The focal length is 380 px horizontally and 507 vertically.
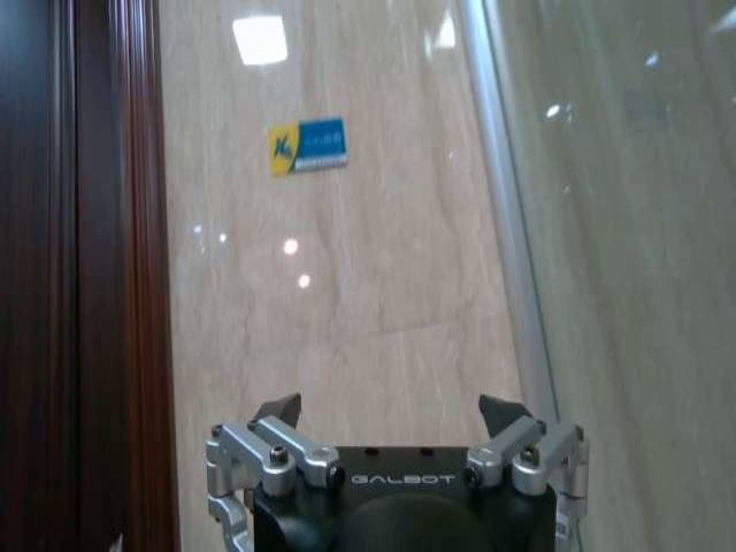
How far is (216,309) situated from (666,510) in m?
0.641

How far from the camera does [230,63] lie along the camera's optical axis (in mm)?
584

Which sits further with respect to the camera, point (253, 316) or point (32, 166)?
point (32, 166)

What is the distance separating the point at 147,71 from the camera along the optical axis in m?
0.557

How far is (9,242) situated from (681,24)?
1184 millimetres

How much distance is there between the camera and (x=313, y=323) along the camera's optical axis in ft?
1.707

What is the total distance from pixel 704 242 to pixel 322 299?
0.598m

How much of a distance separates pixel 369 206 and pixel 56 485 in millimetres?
558

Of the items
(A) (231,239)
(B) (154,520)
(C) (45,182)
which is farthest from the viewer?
(C) (45,182)

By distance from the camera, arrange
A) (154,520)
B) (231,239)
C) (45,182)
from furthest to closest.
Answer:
(45,182) > (231,239) > (154,520)

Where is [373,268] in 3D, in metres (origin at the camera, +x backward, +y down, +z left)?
(-0.541, -0.012, -0.003)

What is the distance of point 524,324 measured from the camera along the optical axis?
0.518 metres

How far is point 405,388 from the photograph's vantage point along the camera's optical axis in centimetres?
51.1

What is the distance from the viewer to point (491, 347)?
20.88 inches

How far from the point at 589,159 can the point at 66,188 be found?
0.865 meters

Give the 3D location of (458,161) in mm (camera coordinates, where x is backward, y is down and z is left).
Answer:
(-584, -139, -136)

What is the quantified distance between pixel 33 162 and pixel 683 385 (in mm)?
1060

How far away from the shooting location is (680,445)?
0.515 m

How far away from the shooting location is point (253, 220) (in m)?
0.543

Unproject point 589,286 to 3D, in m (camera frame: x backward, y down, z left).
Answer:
(-0.548, 0.008, -0.322)

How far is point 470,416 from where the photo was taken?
20.12 inches

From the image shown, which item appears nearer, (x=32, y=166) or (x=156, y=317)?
(x=156, y=317)

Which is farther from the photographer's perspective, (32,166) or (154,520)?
(32,166)
